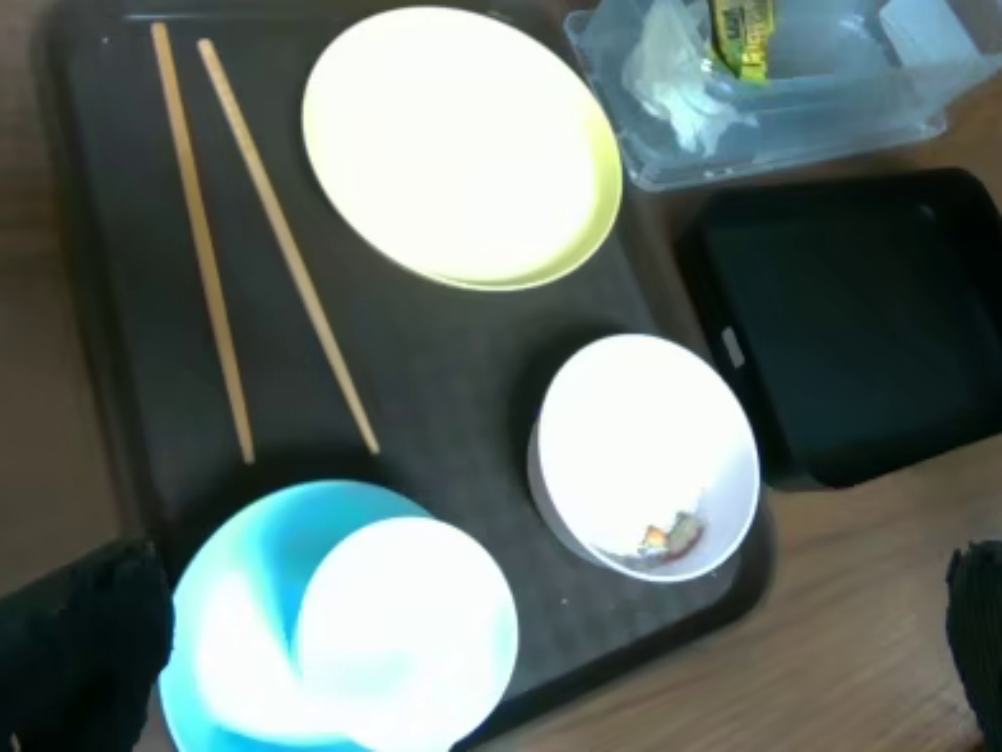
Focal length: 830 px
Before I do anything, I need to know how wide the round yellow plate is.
18.5 cm
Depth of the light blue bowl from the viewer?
32.6 cm
